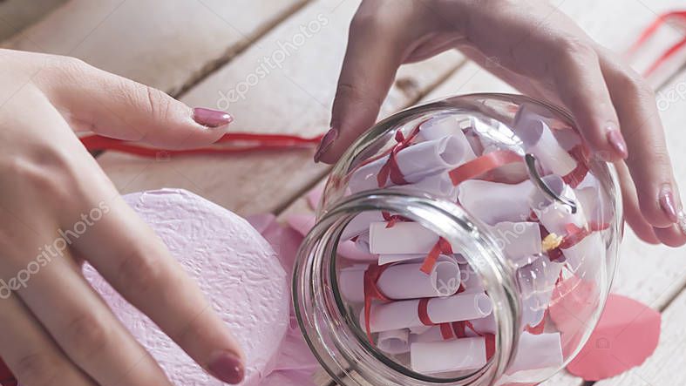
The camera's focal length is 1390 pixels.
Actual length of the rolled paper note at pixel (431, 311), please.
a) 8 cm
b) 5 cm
b
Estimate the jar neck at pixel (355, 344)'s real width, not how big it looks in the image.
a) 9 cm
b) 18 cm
a
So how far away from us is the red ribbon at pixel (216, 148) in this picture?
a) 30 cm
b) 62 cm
b
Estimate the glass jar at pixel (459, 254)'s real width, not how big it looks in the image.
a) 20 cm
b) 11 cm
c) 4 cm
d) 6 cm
b
